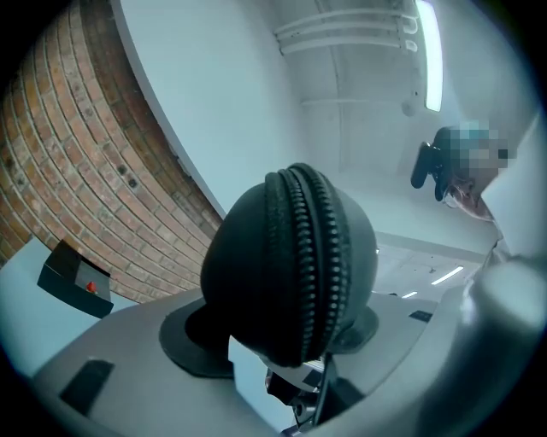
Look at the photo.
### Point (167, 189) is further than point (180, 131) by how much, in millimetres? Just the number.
97

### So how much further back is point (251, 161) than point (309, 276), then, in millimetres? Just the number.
812

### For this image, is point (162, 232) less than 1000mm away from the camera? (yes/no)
Yes.

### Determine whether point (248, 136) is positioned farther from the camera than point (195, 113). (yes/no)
Yes.

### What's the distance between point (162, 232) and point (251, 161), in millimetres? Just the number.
713

